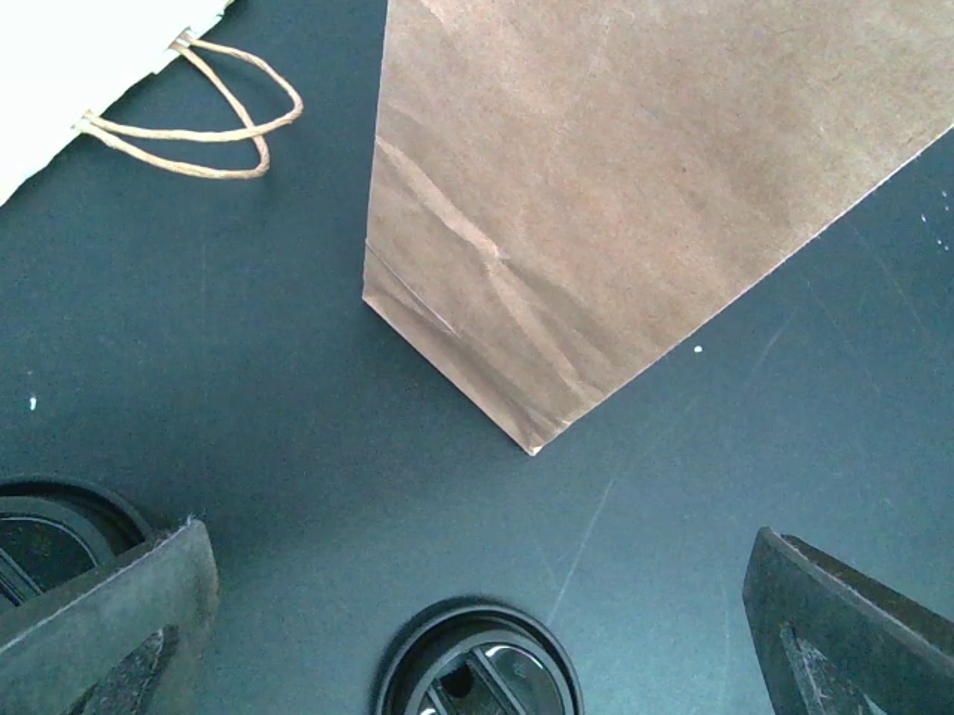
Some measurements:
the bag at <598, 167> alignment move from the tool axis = 2.8 cm right, 5.2 cm up
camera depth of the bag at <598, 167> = 14.4 cm
